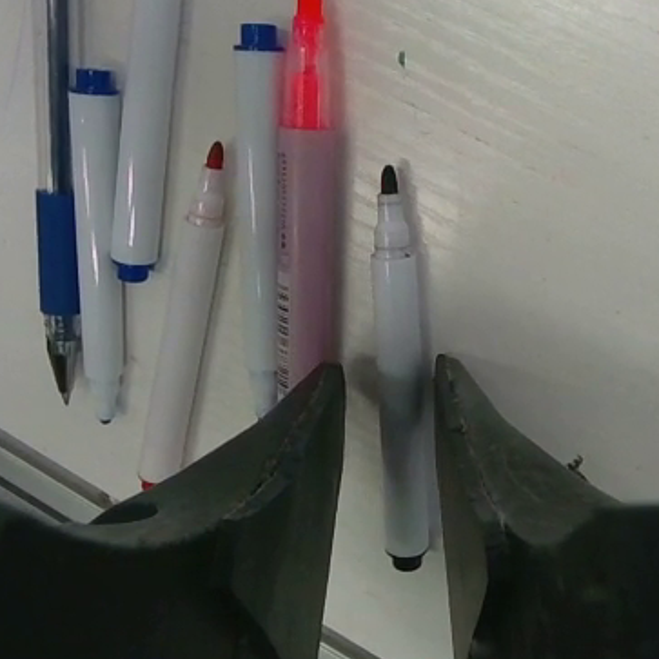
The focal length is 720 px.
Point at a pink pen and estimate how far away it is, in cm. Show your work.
Location: (307, 142)
Endpoints: (278, 191), (336, 191)
Apparent span = 336 - 278 = 58 px
Actual span ~ 1.2 cm
Distance from the camera = focal length * actual span / apparent span = 720 * 1.2 / 58 = 14.9 cm
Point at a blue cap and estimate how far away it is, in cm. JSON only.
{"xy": [258, 35], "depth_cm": 13.5}
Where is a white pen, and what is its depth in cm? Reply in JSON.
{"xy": [403, 425], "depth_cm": 15.0}
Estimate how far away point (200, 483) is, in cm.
8.4
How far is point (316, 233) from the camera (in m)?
0.143
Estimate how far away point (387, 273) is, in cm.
14.2
